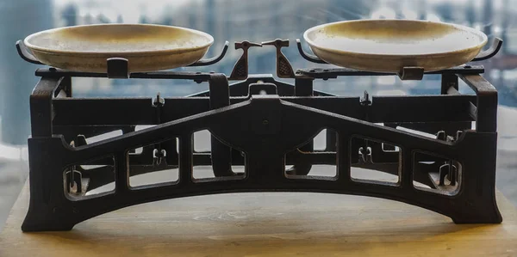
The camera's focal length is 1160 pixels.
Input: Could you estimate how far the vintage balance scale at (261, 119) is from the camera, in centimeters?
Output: The vintage balance scale at (261, 119) has a depth from the camera of 124.9 cm.
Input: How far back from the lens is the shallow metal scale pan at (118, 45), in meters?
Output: The depth of the shallow metal scale pan at (118, 45) is 1.395 m.
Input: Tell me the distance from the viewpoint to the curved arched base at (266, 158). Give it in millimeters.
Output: The camera sees the curved arched base at (266, 158) at a depth of 1266 mm.
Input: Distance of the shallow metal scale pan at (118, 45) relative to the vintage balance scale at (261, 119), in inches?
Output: From the vintage balance scale at (261, 119) to the shallow metal scale pan at (118, 45) it is 9.6 in.
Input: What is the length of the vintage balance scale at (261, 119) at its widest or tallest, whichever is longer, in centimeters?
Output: Based on the photo, the length of the vintage balance scale at (261, 119) is estimated at 51.2 cm.
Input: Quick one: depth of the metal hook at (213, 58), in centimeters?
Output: The camera sees the metal hook at (213, 58) at a depth of 138.5 cm.
